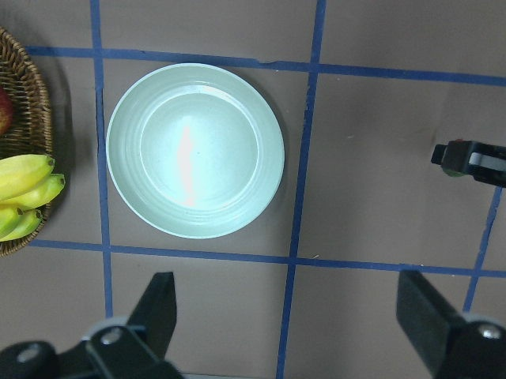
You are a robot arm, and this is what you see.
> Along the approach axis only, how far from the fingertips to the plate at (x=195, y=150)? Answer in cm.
approx. 27.7 centimetres
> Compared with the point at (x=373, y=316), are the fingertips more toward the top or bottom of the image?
top
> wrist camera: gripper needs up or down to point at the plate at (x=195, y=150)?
up
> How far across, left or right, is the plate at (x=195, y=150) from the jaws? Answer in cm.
9.1 centimetres to the left
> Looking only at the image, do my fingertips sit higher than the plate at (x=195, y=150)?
no
